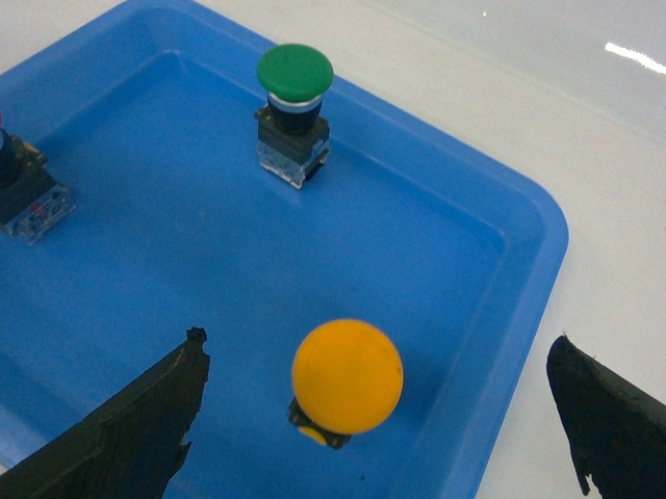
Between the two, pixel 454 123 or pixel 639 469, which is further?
pixel 454 123

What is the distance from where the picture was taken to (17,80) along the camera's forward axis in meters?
0.241

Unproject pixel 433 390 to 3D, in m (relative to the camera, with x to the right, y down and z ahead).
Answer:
(0.049, 0.069, 0.217)

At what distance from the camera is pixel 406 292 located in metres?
0.241

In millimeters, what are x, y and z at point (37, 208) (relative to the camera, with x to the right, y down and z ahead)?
(-158, -27, 217)

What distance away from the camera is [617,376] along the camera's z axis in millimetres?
85

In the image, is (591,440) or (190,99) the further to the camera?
(190,99)

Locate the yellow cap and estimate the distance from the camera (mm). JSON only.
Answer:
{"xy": [346, 375], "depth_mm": 137}

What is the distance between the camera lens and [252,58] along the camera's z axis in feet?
0.927

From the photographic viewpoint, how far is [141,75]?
0.293m

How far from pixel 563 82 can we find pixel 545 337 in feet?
0.781

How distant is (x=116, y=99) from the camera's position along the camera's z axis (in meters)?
0.281

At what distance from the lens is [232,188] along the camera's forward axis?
258mm

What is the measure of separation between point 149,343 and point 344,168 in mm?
157

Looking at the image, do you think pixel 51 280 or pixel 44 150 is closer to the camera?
pixel 51 280

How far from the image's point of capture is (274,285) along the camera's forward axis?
23.2 centimetres

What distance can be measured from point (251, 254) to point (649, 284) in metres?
0.255

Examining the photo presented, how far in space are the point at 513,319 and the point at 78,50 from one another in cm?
30.3
